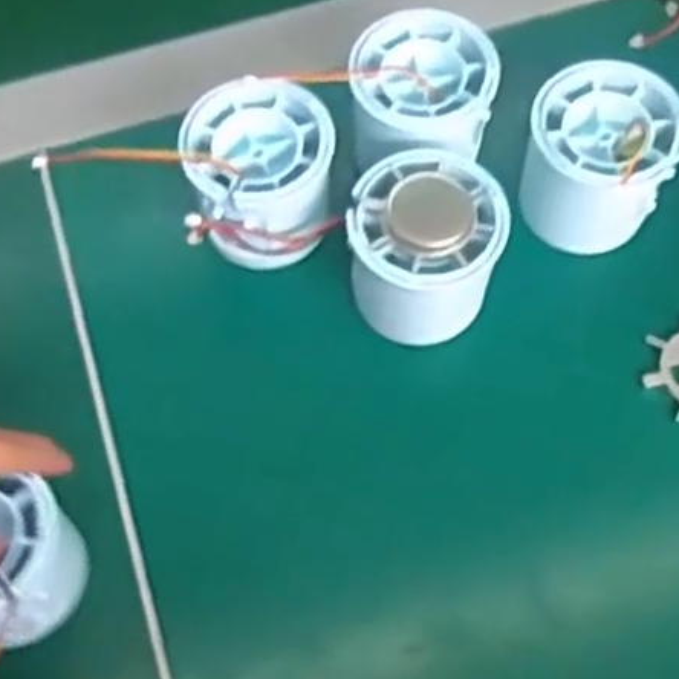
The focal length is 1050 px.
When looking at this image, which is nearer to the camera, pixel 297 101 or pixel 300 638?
pixel 297 101

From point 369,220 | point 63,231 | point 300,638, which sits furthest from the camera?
point 300,638

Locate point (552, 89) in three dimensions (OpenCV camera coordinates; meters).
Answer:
(0.079, -0.093, 0.393)

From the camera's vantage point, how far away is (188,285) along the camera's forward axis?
1.546ft

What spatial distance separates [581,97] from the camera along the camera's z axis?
0.393 m

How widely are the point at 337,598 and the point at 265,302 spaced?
14.9 centimetres

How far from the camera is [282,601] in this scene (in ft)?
1.658

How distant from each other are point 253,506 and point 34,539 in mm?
184

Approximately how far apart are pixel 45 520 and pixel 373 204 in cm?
15.3

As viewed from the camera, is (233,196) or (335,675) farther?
(335,675)

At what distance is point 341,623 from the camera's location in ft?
1.677

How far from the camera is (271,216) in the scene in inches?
15.12

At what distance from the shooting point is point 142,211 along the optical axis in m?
0.452

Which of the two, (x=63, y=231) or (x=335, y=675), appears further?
(x=335, y=675)

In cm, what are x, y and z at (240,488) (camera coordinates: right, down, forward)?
(-4.7, 7.0, 49.6)

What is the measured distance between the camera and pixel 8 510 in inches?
12.97

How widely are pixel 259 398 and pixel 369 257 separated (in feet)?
0.492

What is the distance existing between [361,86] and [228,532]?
0.221 metres

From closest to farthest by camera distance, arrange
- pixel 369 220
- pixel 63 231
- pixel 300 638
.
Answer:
pixel 369 220
pixel 63 231
pixel 300 638

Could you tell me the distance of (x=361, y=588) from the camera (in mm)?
513

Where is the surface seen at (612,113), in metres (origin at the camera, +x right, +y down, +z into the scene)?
(0.101, -0.084, 0.393)

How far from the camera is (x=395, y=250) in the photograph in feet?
1.205

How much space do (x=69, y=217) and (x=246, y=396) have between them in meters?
0.118
